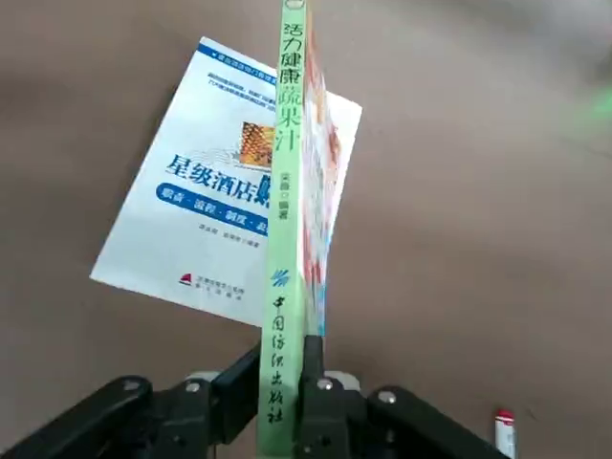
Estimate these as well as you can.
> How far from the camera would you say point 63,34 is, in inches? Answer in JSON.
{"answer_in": 13.9}
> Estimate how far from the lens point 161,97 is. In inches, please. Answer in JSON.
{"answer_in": 14.3}
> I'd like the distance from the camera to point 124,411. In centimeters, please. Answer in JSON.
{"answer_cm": 9.5}
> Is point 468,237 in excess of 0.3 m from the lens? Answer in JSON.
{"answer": true}
